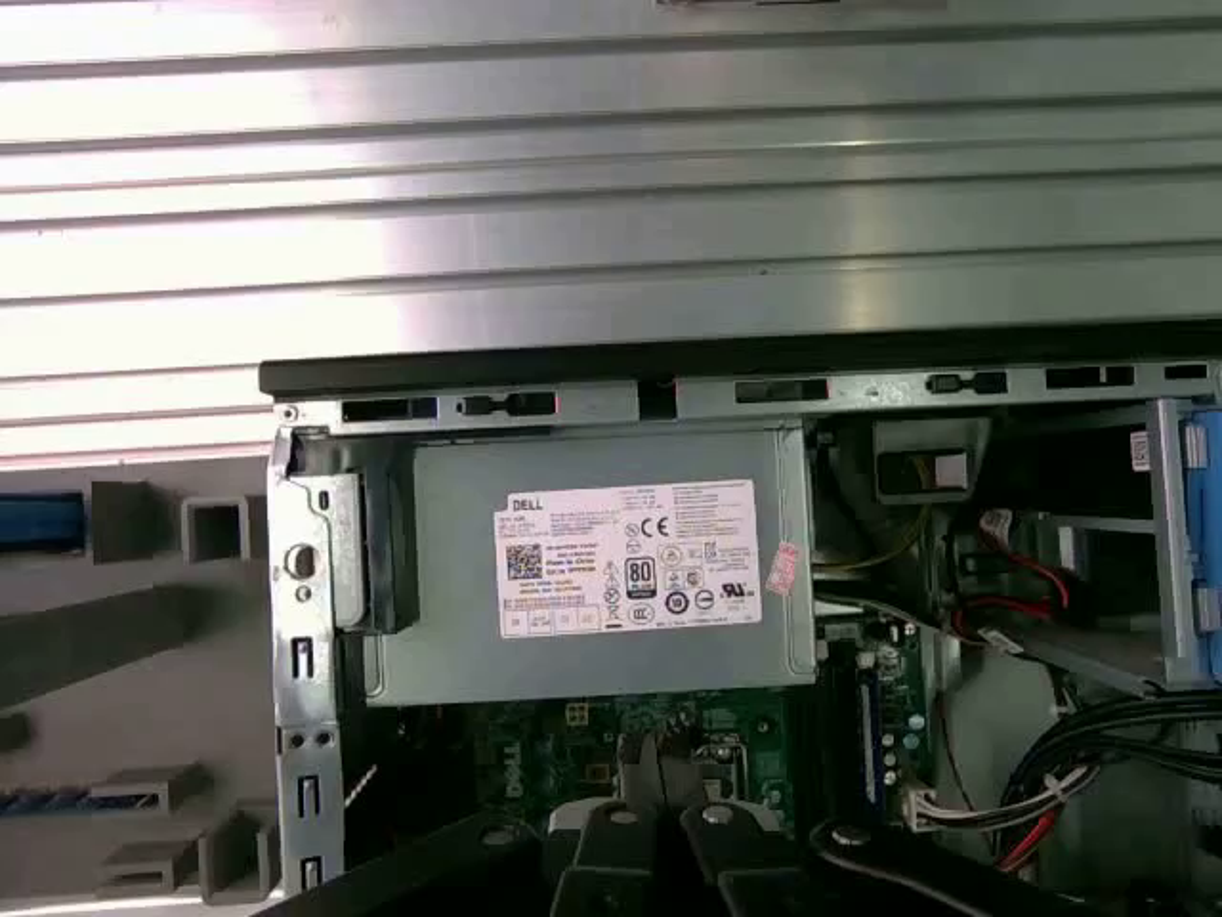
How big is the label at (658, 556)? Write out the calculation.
Actual span ≈ 7.6 cm
Opposite edges: (498, 566), (757, 551)
Span in the image = sqrt((757 - 498)^2 + (566 - 551)^2) = 259 px
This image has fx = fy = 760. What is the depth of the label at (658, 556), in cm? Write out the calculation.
Distance from the camera = focal length * actual span / span in the image = 760 * 7.6 / 259 = 22.3 cm
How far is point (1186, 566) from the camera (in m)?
0.22
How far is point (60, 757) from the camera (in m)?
0.36
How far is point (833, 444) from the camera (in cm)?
37.7
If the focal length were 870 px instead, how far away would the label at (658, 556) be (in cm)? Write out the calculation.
Distance from the camera = focal length * actual span / span in the image = 870 * 7.6 / 259 = 25.5 cm
